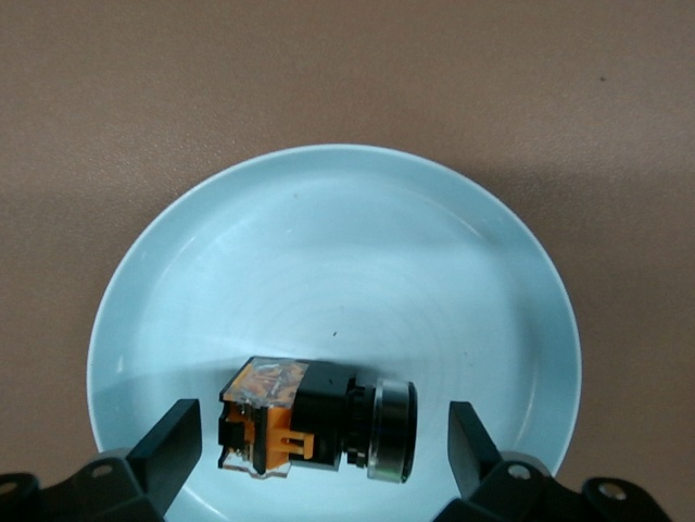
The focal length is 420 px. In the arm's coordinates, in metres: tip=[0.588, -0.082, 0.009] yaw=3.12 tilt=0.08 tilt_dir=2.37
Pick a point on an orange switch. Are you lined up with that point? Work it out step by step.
Orange switch: at (314, 420)
Spot straight below the gripper: (324, 425)
Error right in the picture ≈ -0.003 m
Error up in the picture ≈ 0.014 m
Picture right, in the arm's axes = (cos(yaw), sin(yaw)) = (cos(3.12), sin(3.12)) = (-1.000, 0.022)
Picture up, in the arm's axes = (-sin(yaw), cos(yaw)) = (-0.022, -1.000)
Move = error right · picture right + error up · picture up = -0.003 · (-1.000, 0.022) + 0.014 · (-0.022, -1.000) = (0.003, -0.014) m
Goal = tip + move = (0.588, -0.082) + (0.003, -0.014) = (0.591, -0.096) m
Distance to move = √(0.003² + (-0.014)²) = 0.014 m
Lined up (within 0.02 m)? 0.014 < 0.02, so yes
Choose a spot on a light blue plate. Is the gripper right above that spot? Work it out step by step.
Light blue plate: at (325, 250)
Spot straight below the gripper: (324, 425)
Error right in the picture ≈ 0.002 m
Error up in the picture ≈ 0.067 m
Picture right, in the arm's axes = (cos(yaw), sin(yaw)) = (cos(3.12), sin(3.12)) = (-1.000, 0.022)
Picture up, in the arm's axes = (-sin(yaw), cos(yaw)) = (-0.022, -1.000)
Move = error right · picture right + error up · picture up = 0.002 · (-1.000, 0.022) + 0.067 · (-0.022, -1.000) = (-0.003, -0.067) m
Goal = tip + move = (0.588, -0.082) + (-0.003, -0.067) = (0.585, -0.149) m
Distance to move = √((-0.003)² + (-0.067)²) = 0.067 m
Lined up (within 0.02 m)? 0.067 ≥ 0.02, so no
